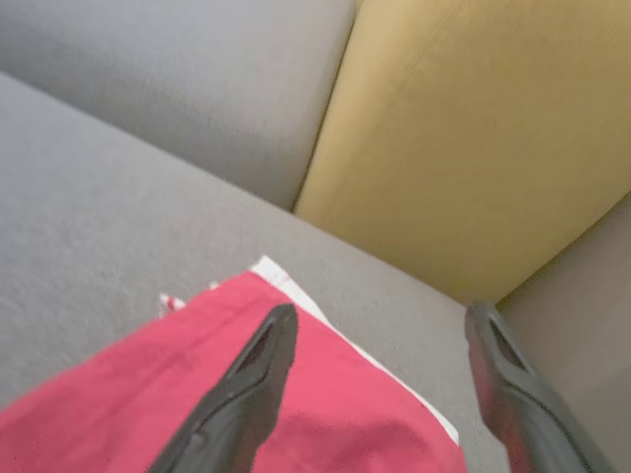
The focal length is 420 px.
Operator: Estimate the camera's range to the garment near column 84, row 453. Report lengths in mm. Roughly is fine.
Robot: Roughly 151 mm from the viewpoint.
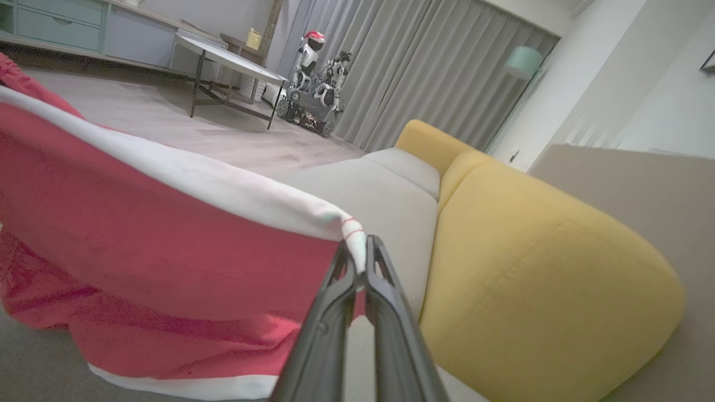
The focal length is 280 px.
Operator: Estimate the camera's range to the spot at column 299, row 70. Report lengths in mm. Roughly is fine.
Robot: Roughly 3429 mm from the viewpoint.
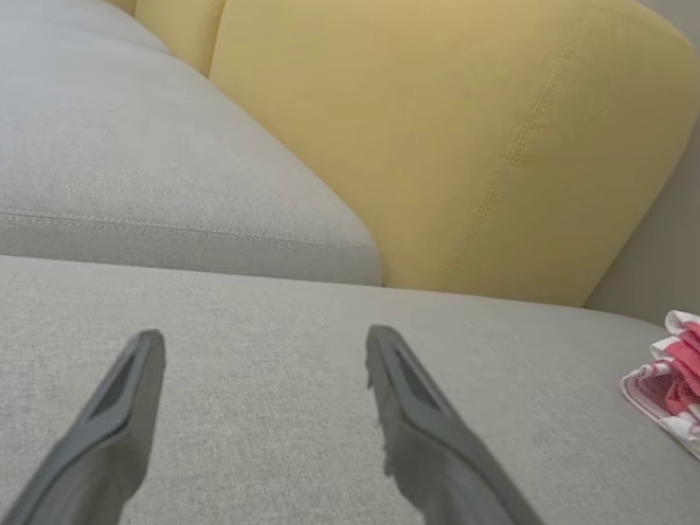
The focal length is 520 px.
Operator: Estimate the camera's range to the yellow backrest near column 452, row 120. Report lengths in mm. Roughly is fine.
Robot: Roughly 672 mm from the viewpoint.
